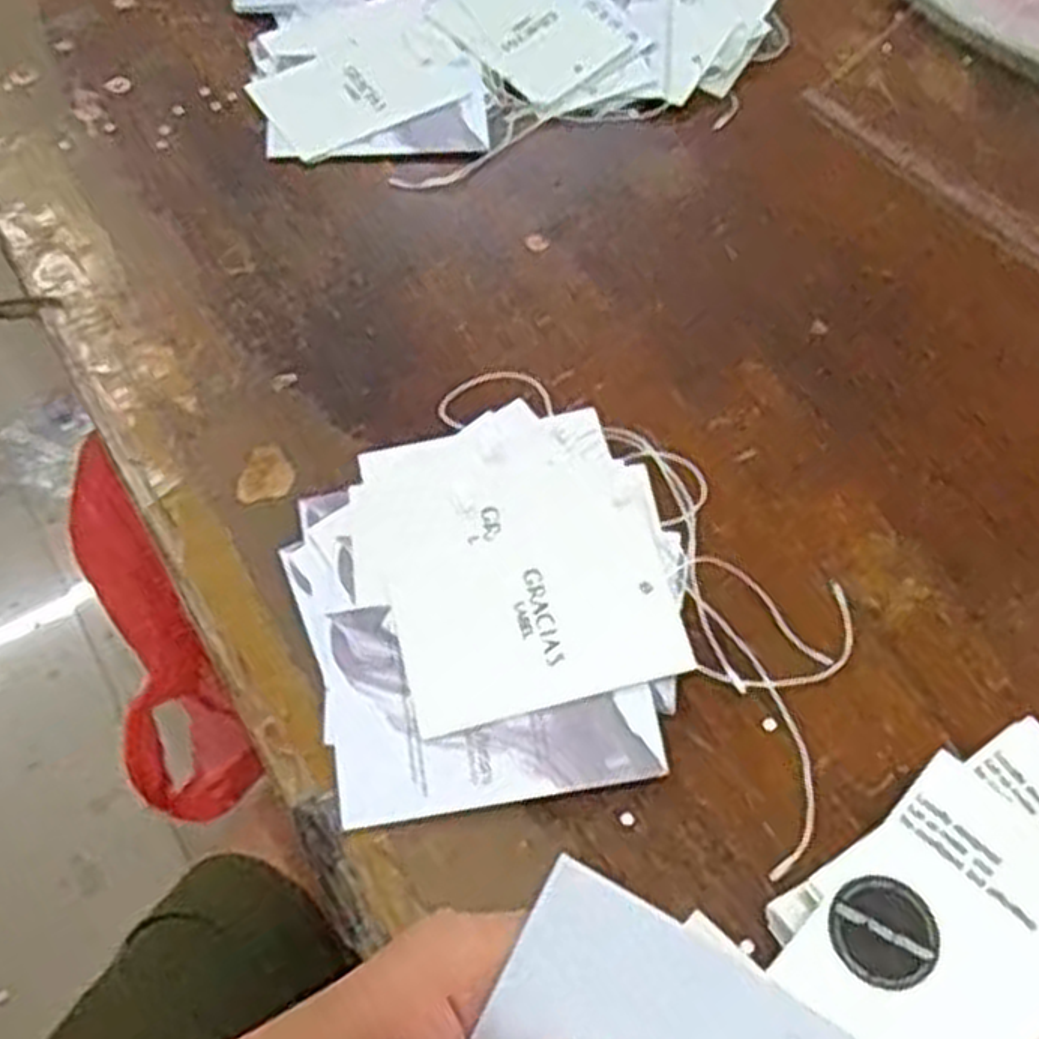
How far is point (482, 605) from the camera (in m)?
0.383
